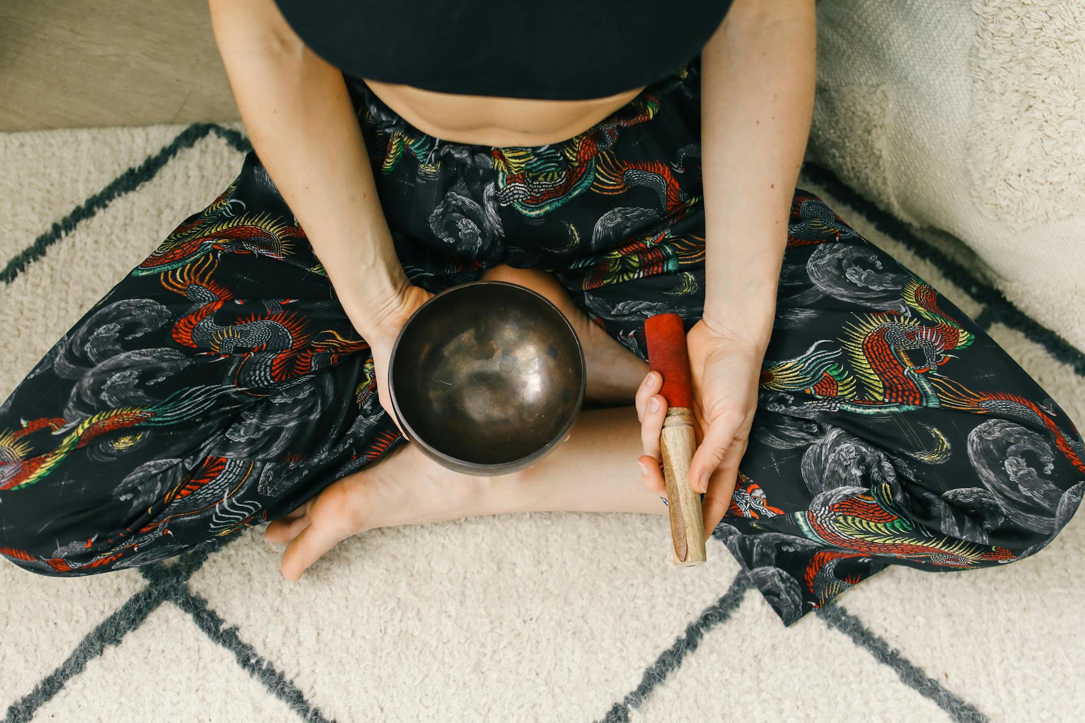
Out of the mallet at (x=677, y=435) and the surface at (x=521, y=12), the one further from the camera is the mallet at (x=677, y=435).
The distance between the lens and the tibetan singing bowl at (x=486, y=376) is 82.6 cm.
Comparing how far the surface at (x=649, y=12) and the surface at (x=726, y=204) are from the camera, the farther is the surface at (x=726, y=204).
